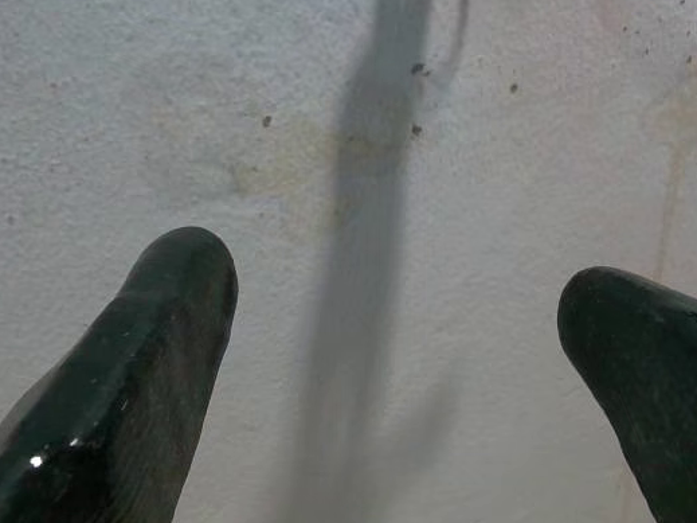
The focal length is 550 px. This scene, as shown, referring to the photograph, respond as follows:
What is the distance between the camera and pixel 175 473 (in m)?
0.08

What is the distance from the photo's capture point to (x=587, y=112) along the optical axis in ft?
0.85

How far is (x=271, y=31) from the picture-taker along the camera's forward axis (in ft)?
0.62

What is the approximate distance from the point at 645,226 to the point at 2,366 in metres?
0.33

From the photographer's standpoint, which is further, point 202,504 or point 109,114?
point 202,504

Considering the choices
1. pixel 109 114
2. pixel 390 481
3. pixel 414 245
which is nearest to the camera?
pixel 109 114

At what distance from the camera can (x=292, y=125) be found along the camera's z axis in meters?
0.21

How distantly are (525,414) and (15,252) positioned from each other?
0.29 m

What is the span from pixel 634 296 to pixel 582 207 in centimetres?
22.2

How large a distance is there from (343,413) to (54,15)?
212 mm

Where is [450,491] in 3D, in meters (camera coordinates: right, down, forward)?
(0.065, 0.147, 0.353)

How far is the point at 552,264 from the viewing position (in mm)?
298

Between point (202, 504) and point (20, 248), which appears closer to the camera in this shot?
point (20, 248)

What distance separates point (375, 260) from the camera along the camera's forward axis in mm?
250

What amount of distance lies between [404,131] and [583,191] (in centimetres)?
11.5

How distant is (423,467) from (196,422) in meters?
0.28

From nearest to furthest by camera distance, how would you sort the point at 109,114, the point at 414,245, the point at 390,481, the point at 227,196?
the point at 109,114 < the point at 227,196 < the point at 414,245 < the point at 390,481

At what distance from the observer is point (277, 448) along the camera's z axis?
0.28 m

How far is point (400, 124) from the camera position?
0.22 m

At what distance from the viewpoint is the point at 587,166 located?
0.902 feet

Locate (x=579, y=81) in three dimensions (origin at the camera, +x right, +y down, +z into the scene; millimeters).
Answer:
(107, -84, 249)

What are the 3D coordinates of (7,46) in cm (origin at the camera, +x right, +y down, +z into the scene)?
(-9.9, -6.3, 16.1)
